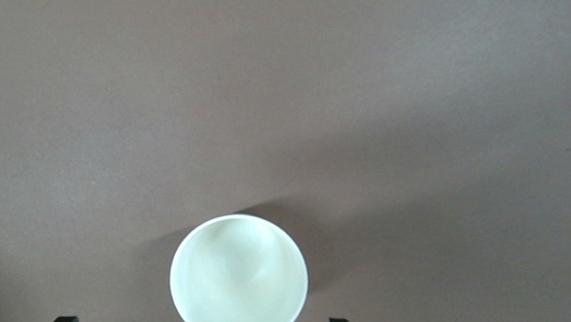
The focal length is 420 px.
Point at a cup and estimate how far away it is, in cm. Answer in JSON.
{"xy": [239, 270], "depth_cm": 31.1}
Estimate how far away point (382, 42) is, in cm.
30.4
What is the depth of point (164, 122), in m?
0.312
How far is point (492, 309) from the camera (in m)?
0.310
